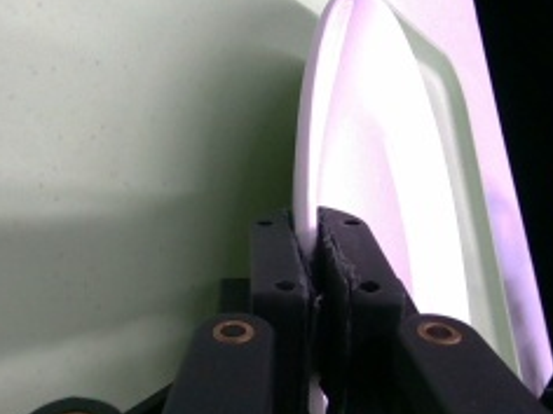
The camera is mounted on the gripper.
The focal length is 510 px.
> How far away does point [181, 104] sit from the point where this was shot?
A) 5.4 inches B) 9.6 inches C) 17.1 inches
A
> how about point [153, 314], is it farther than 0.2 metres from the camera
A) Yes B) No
B
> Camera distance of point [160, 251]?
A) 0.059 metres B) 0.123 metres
B
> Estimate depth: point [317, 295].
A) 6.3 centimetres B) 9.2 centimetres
B
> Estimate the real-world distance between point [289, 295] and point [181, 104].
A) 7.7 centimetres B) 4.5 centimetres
A
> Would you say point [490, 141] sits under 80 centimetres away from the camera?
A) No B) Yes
B
